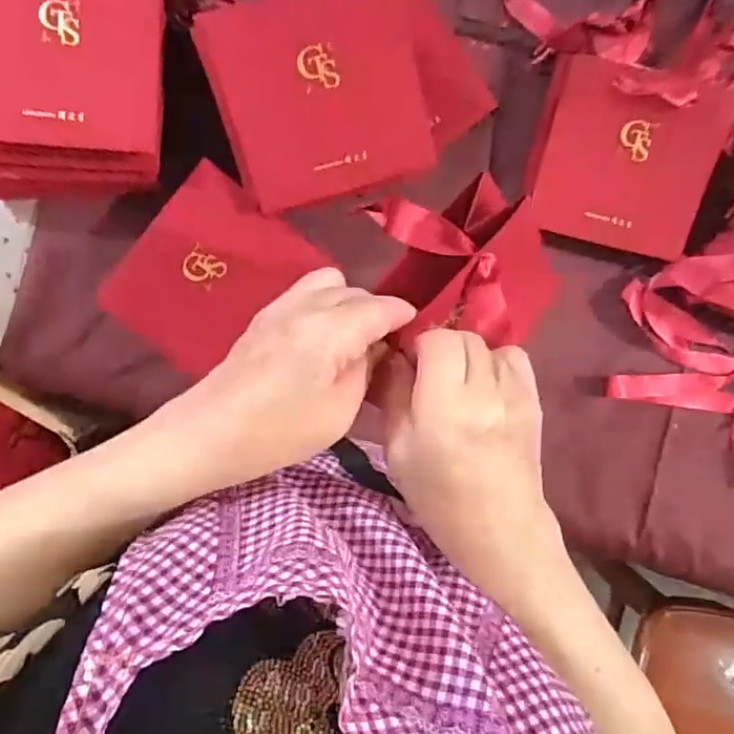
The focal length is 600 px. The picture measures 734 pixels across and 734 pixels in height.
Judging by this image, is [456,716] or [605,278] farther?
[605,278]

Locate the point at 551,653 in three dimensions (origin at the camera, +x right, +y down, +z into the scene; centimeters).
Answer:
(9.1, 14.2, 29.1)

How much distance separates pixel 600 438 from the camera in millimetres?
556

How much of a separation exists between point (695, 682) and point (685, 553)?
644 mm

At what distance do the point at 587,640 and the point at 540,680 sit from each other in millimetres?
71

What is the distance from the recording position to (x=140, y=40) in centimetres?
43.1

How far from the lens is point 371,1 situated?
1.418ft

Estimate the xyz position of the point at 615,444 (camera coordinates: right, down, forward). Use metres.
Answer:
(0.232, 0.073, 0.556)

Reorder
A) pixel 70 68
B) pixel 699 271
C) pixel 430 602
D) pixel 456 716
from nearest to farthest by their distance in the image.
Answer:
pixel 456 716 → pixel 430 602 → pixel 70 68 → pixel 699 271

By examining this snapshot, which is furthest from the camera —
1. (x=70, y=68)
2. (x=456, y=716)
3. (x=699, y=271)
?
(x=699, y=271)

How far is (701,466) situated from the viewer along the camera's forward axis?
56.8cm

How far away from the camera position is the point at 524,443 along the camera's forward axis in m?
0.291

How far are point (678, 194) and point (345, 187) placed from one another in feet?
0.945

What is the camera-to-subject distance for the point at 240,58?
0.437 meters

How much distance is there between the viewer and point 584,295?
54.4cm

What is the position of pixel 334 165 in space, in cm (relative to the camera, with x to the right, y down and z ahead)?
(-2.5, -15.4, 46.1)

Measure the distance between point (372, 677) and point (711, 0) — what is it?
0.651 m

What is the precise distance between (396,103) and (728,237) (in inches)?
12.56

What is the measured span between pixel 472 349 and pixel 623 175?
322 millimetres

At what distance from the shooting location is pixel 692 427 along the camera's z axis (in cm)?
56.3

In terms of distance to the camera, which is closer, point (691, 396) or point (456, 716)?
point (456, 716)

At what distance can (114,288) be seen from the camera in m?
0.494

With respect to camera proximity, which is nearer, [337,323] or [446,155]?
[337,323]
